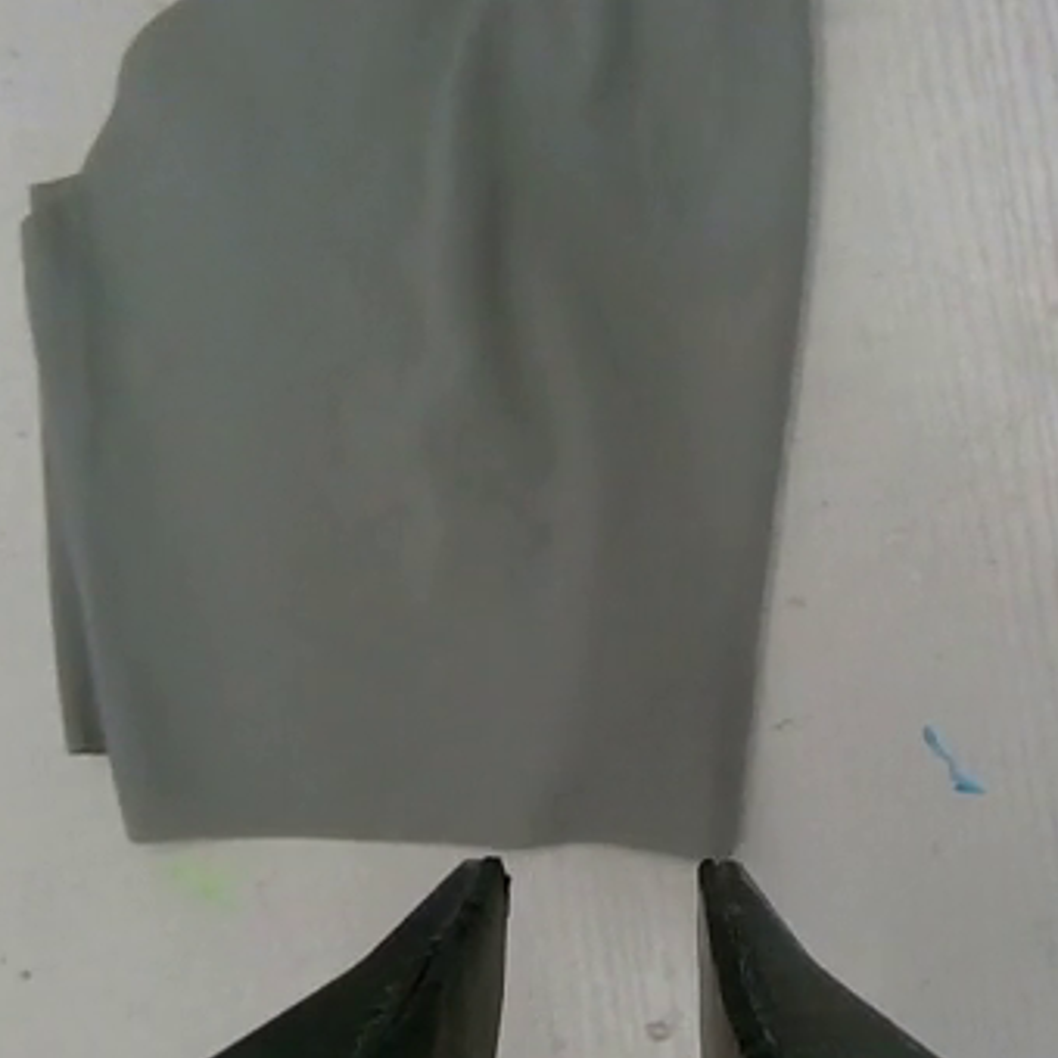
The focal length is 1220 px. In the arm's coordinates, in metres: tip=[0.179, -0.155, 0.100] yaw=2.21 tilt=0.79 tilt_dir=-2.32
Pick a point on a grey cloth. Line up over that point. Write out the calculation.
Grey cloth: pixel (415, 278)
Going straight down, the gripper lands at: (714, 770)
Error right in the image: about -0.060 m
Error up in the image: about 0.098 m
Image right, in the arm's axes = (cos(yaw), sin(yaw)) = (cos(2.21), sin(2.21)) = (-0.597, 0.803)
Image up, in the arm's axes = (-sin(yaw), cos(yaw)) = (-0.803, -0.597)
Move = error right * image right + error up * image up = -0.060 * (-0.597, 0.803) + 0.098 * (-0.803, -0.597) = (-0.043, -0.107) m
Target = tip + move = (0.179, -0.155) + (-0.043, -0.107) = (0.136, -0.262) m
Length of the move = sqrt((-0.043)^2 + (-0.107)^2) = 0.115 m
Lined up to begin with (within 0.02 m)? 0.115 >= 0.02, so no
